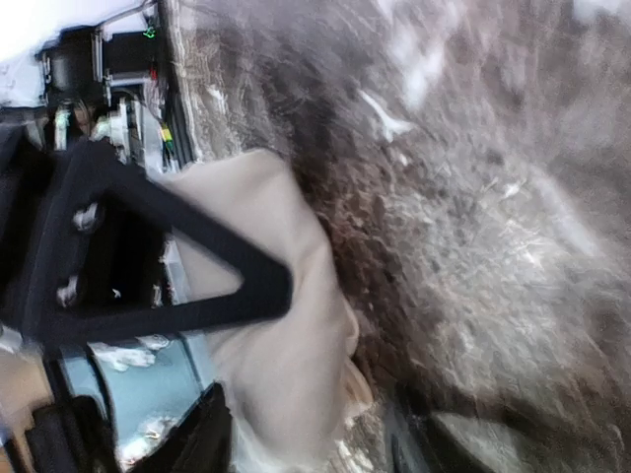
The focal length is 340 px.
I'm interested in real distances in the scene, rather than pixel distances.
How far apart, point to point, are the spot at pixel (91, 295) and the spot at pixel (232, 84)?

About 12.5 cm

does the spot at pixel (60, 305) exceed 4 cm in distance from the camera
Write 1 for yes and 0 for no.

1

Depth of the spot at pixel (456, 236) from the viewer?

About 6.7 cm

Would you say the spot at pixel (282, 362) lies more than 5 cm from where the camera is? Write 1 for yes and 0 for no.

1

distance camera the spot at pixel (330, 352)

About 9.7 cm

